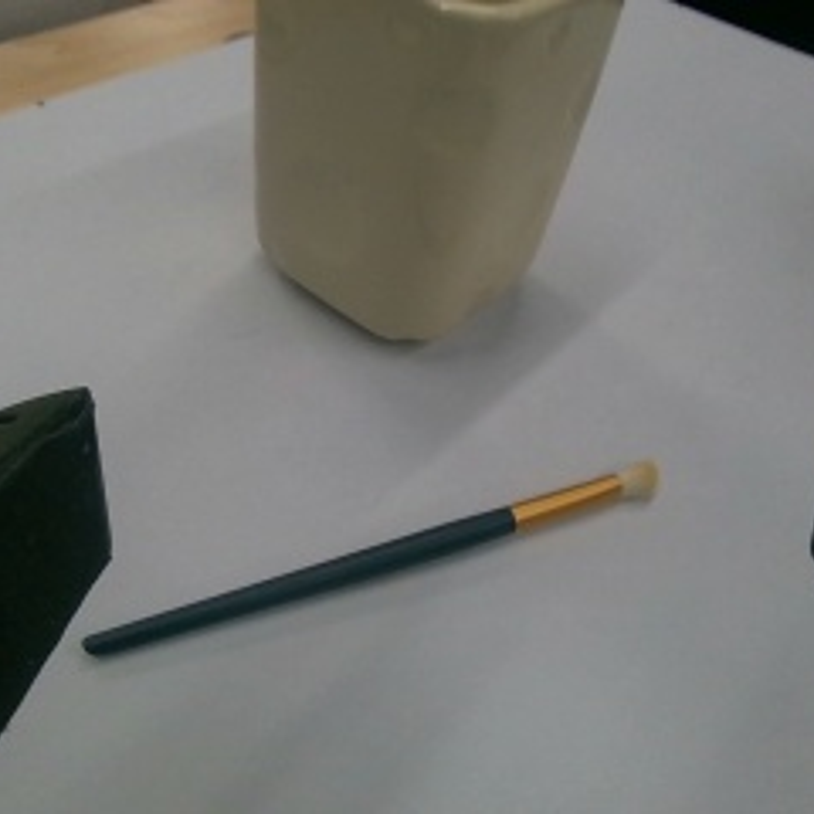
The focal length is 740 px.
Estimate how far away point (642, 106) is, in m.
0.386
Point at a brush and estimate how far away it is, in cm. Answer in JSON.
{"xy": [344, 568], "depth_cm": 18.5}
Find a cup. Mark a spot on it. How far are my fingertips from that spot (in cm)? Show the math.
Where the fingertips would meet: pixel (449, 420), depth ≈ 11.2 cm
Cup: pixel (429, 154), depth ≈ 18.6 cm
Forward = object depth − fingertip depth = 18.6 − 11.2 = 7.4 cm
Right of the fingertips ≈ 0.2 cm
Down from the fingertips ≈ -6.6 cm
Distance = √(forward² + right² + down²) = √(7.4² + 0.2² + (-6.6)²) = 9.9 cm
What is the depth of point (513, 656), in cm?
18.1
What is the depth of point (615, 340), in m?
0.262
